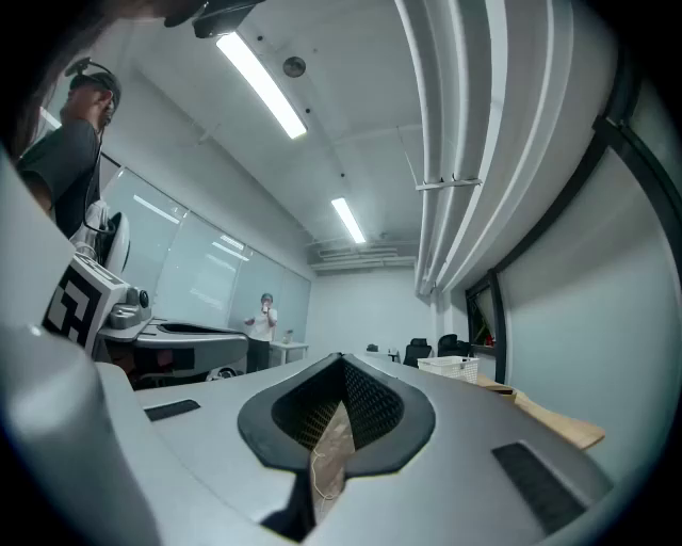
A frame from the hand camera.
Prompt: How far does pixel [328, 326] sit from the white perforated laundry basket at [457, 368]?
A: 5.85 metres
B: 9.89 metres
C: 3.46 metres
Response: C

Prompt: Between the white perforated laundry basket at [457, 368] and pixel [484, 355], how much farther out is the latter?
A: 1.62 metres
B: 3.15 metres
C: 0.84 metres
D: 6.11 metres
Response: C

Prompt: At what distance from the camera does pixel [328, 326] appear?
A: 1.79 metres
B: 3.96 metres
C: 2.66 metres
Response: B

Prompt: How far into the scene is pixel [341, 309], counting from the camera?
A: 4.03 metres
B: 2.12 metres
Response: A

